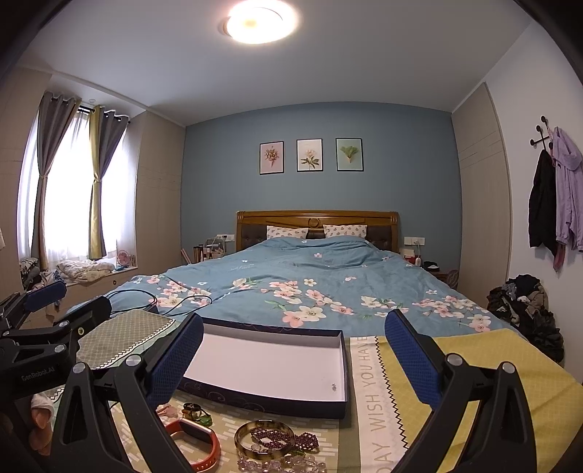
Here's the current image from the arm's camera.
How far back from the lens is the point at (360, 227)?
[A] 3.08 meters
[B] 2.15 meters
[B] 2.15 meters
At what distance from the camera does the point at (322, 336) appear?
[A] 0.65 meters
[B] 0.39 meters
[B] 0.39 meters
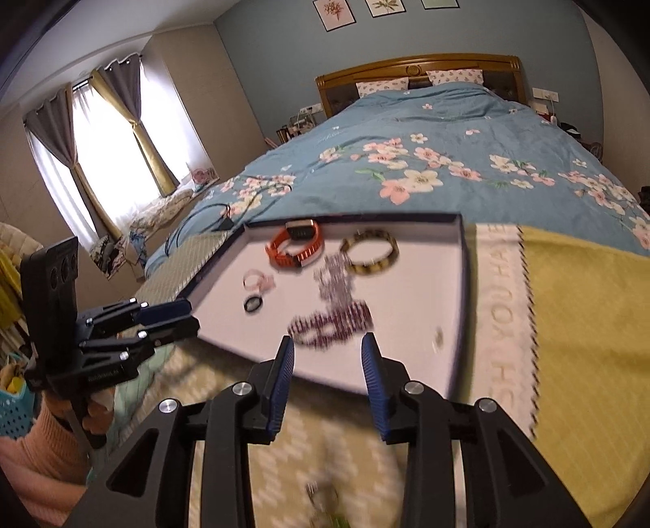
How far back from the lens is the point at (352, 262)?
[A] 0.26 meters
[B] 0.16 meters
[A] 0.26 meters
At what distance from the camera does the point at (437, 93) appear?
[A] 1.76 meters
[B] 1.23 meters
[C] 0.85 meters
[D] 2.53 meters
[B] 1.23 meters
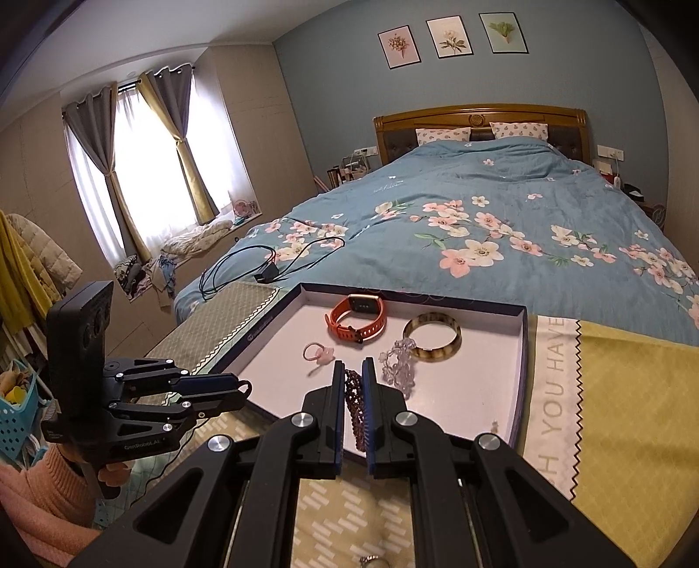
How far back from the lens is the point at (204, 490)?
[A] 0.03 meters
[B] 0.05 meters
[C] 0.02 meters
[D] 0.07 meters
[B] 0.05 meters
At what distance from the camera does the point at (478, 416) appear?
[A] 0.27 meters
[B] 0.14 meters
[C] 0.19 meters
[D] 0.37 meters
[C] 0.19 meters
